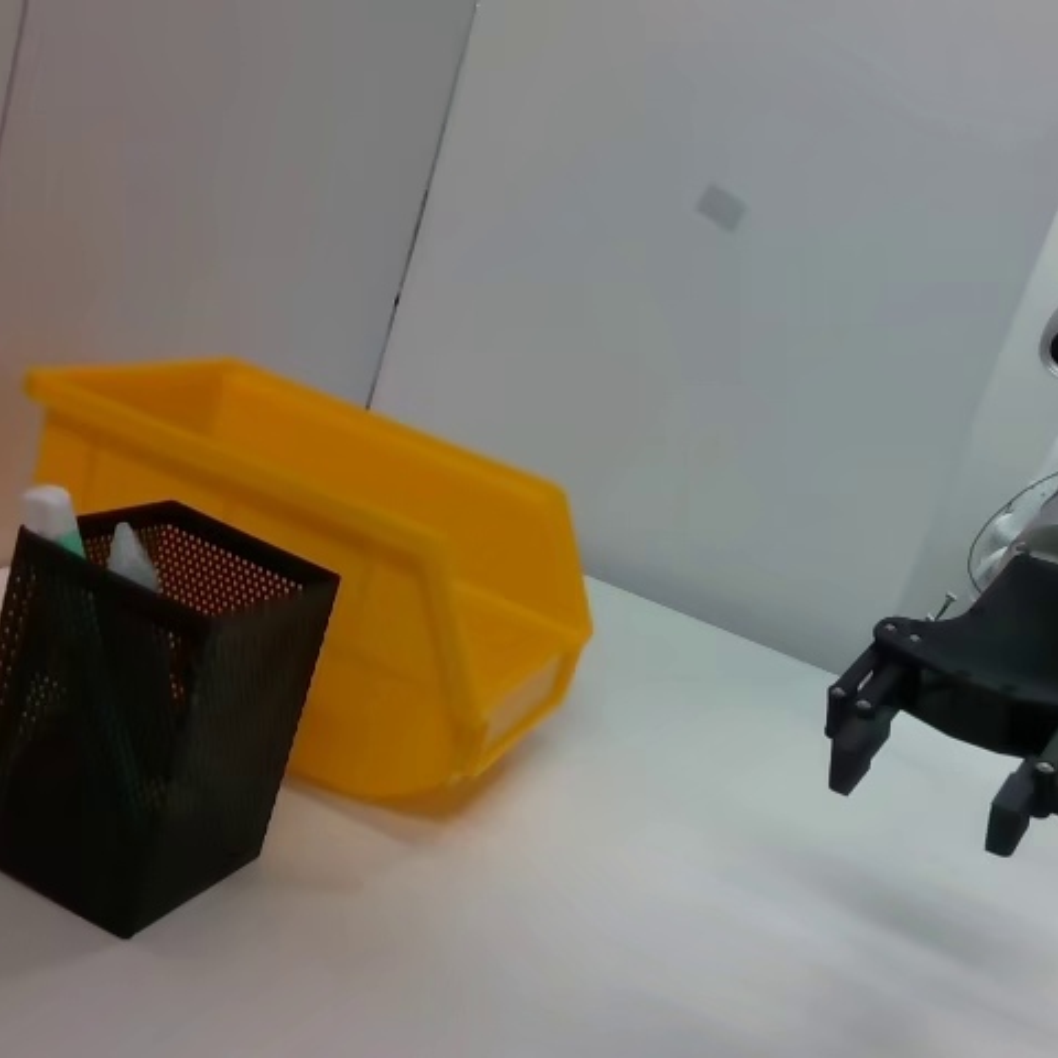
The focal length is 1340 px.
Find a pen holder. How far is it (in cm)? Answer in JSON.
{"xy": [139, 710], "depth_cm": 39.9}
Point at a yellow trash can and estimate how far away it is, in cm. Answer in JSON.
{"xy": [461, 523], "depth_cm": 62.3}
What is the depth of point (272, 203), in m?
0.745
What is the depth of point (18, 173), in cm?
55.2
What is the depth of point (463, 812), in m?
0.555
